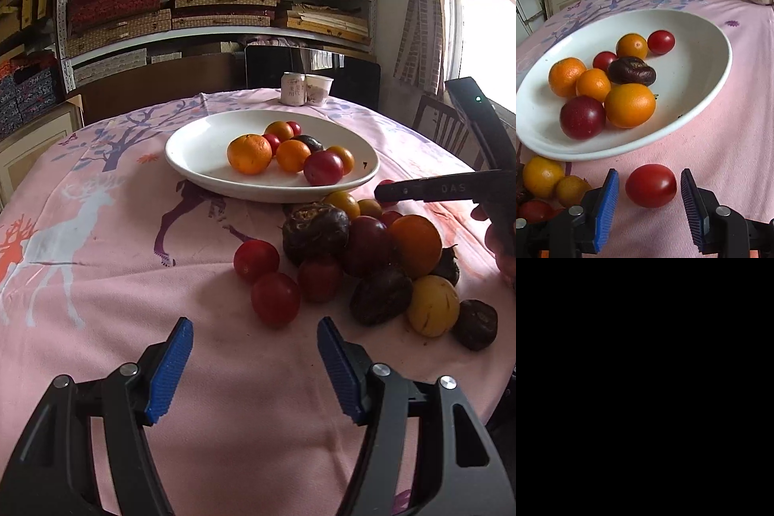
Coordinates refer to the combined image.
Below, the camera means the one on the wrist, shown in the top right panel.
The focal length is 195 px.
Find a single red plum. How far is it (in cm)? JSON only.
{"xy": [651, 185], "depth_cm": 11.5}
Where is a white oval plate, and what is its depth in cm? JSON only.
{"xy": [693, 74], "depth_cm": 19.1}
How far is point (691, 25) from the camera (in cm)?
22.7
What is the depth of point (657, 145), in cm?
16.0
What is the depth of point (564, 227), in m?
0.07
